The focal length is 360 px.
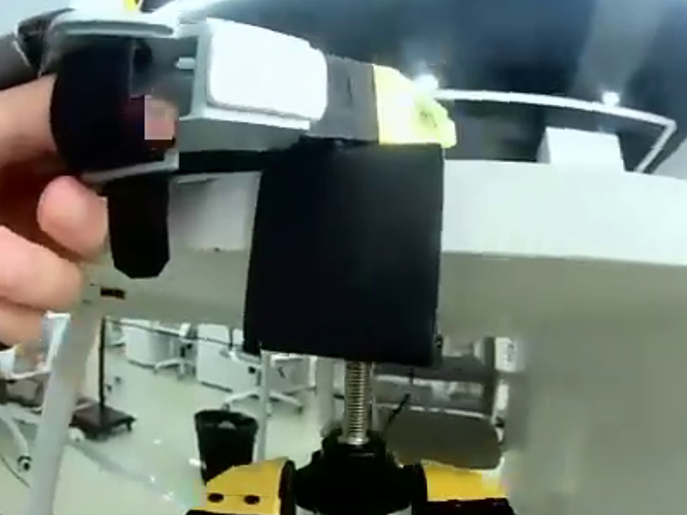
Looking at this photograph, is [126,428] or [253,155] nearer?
[253,155]

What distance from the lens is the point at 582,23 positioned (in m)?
1.805

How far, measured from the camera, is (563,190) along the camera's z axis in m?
0.076

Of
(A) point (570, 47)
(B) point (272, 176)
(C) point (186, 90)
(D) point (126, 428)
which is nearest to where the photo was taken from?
(C) point (186, 90)

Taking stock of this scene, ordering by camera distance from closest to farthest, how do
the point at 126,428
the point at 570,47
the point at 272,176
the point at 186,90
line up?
the point at 186,90 → the point at 272,176 → the point at 126,428 → the point at 570,47

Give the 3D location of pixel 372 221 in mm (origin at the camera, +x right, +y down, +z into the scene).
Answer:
(7, -9, 87)

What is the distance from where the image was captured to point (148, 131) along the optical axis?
0.218 feet

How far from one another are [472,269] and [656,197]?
5.7cm

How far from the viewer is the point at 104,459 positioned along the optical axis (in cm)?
112.9

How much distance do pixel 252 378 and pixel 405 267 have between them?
237.6 cm

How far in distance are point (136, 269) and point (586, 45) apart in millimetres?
3171

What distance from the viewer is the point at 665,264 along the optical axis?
6.5 cm

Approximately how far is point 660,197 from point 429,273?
2.63 inches

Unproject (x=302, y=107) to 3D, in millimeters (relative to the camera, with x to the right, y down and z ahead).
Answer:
(-10, -35, 79)

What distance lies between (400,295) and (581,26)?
3006 mm

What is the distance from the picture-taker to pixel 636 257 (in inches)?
2.66

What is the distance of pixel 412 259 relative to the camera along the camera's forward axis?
82mm

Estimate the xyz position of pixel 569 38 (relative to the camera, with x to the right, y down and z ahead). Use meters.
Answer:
(1.665, -1.717, 2.004)

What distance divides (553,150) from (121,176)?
325.9 cm

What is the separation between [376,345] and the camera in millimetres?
81

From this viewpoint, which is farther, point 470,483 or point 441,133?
point 441,133

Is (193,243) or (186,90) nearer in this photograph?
(186,90)

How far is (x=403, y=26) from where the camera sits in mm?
2395
